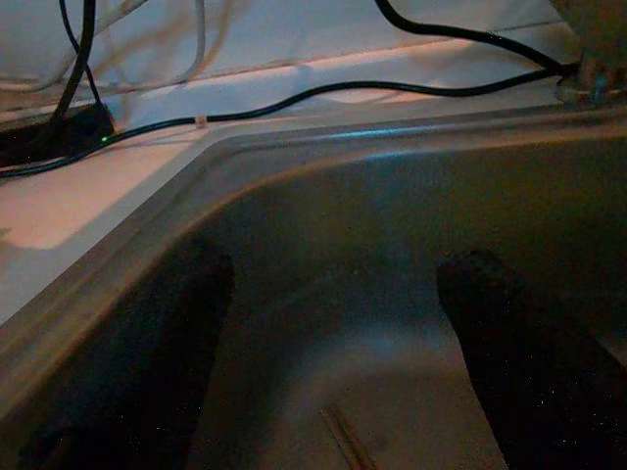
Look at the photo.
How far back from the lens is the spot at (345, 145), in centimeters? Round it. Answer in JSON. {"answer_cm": 26}
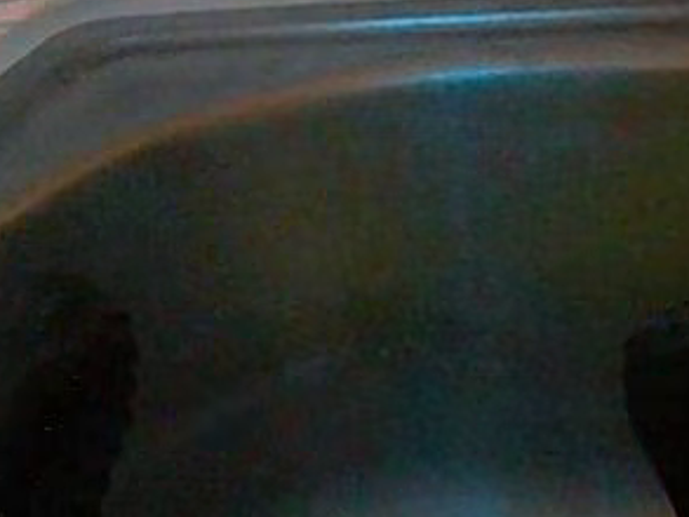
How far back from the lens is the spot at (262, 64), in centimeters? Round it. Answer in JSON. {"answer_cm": 26}
